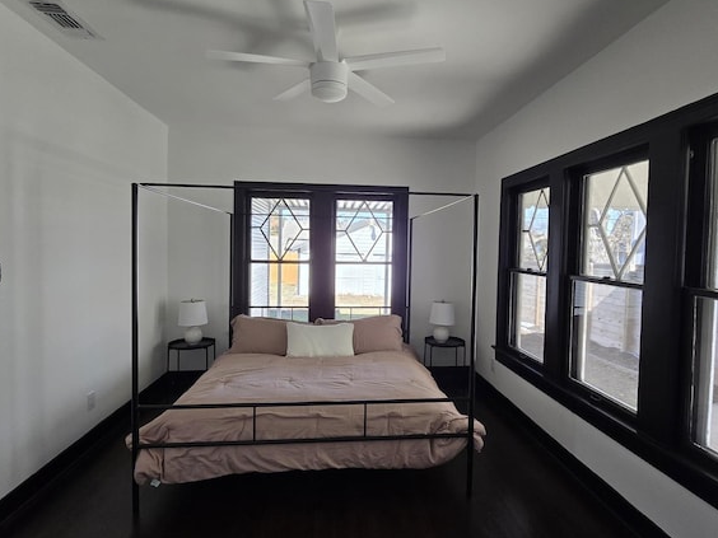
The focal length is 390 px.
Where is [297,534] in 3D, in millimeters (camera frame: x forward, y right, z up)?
(1971, -303, -1319)

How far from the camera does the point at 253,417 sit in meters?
2.18

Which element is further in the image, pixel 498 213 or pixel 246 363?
pixel 498 213

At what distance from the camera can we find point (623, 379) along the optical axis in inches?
86.4

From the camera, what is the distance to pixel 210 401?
2321 millimetres

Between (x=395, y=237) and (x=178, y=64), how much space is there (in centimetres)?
249

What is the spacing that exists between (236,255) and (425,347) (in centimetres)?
223

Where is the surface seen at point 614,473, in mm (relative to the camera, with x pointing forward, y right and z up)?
(2107, 1404, -1124)

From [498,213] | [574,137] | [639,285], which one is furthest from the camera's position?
[498,213]

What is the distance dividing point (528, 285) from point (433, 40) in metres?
2.10

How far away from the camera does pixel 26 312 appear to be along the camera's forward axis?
223cm

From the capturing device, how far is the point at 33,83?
2246 mm

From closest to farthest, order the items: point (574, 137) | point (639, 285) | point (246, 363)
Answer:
1. point (639, 285)
2. point (574, 137)
3. point (246, 363)

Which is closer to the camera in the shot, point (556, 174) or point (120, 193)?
point (556, 174)

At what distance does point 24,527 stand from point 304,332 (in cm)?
200

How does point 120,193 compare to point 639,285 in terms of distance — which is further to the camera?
point 120,193

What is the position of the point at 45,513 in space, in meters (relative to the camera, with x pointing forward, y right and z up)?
(2.16, -1.66, -1.30)

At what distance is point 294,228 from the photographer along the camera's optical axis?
13.7 feet

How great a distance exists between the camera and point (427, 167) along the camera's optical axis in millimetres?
4226

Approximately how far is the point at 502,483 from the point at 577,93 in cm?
251

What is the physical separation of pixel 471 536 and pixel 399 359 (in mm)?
1442

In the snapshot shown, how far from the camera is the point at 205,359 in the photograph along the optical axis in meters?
4.06

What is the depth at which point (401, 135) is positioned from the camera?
4.04 m
